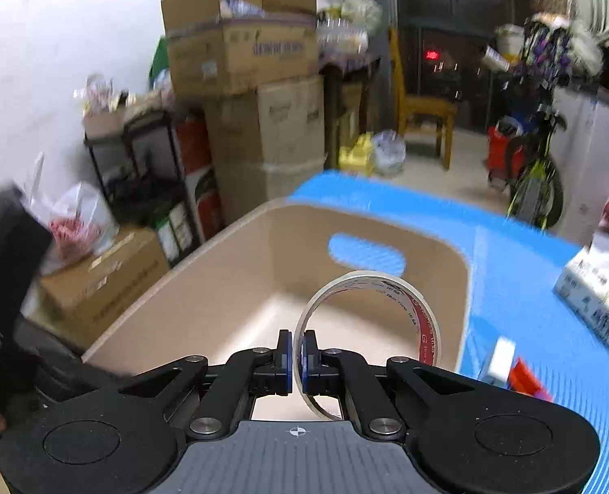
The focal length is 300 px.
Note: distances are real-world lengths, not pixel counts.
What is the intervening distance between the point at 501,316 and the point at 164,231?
1029 millimetres

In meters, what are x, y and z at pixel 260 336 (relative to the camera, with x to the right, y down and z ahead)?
(-0.046, 0.094, 0.310)

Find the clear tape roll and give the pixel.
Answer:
[366,314]

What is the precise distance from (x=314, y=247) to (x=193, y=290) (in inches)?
5.20

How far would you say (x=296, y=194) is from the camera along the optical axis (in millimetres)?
570

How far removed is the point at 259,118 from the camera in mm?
836

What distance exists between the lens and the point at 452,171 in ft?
5.934

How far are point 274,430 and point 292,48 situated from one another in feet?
3.447

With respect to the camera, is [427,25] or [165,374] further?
[427,25]

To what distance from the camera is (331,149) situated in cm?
127.9

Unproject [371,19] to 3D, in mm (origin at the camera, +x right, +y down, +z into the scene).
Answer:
(377, -1281, 1322)

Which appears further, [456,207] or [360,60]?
[360,60]

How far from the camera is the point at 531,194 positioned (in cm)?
53.7

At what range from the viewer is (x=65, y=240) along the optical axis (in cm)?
73.0

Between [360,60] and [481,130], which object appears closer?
[360,60]

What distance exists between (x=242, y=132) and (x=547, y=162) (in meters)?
0.976

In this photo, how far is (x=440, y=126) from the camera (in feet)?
5.939

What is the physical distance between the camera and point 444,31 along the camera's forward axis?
2.076 m
